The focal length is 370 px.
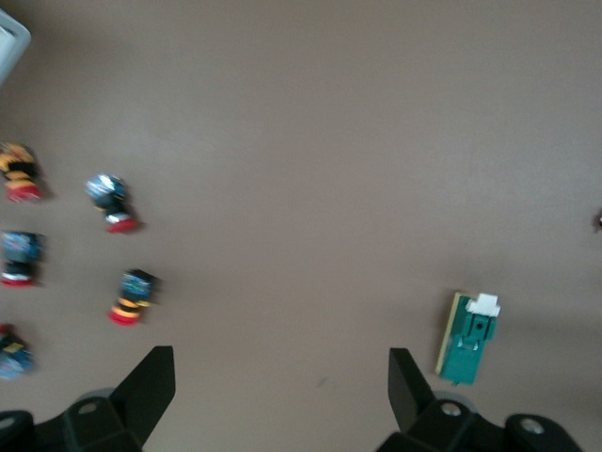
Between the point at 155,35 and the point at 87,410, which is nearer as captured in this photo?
the point at 87,410

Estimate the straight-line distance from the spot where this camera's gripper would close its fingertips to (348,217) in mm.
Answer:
366

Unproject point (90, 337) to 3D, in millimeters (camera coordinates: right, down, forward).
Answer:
(-322, 162, 546)

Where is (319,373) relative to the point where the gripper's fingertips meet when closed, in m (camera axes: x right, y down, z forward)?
(0.033, 0.149, 0.373)

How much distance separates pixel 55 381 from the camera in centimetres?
55.5

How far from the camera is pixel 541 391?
1.732 ft

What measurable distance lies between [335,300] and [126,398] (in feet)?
1.40

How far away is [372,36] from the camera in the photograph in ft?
1.61

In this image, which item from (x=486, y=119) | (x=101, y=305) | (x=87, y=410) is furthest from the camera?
(x=101, y=305)

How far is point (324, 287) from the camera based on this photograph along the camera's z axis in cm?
52.4

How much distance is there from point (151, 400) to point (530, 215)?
1.753 feet

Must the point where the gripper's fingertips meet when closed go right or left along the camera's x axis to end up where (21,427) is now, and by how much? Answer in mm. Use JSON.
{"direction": "left", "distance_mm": 63}

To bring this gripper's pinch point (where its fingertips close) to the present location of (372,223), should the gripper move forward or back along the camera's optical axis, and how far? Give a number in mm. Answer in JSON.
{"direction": "forward", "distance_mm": 349}

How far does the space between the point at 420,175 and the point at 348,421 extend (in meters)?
0.38

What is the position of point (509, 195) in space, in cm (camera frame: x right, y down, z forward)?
(28.6, -4.8, 50.4)

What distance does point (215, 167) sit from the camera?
0.51 meters

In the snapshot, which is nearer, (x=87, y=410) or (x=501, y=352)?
(x=87, y=410)

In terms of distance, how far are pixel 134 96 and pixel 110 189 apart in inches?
5.34

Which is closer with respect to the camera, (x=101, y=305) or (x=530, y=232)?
(x=530, y=232)

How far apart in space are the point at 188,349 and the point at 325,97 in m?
0.41

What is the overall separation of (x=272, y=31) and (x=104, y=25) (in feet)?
0.77

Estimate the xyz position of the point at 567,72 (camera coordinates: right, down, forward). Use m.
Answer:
(0.354, -0.212, 0.485)

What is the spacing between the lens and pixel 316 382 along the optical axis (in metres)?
0.54

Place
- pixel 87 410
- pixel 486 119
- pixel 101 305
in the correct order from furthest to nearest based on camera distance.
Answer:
pixel 101 305, pixel 486 119, pixel 87 410

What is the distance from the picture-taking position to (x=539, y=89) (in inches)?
19.24

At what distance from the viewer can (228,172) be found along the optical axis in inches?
20.24

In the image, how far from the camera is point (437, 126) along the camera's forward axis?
49.8 centimetres
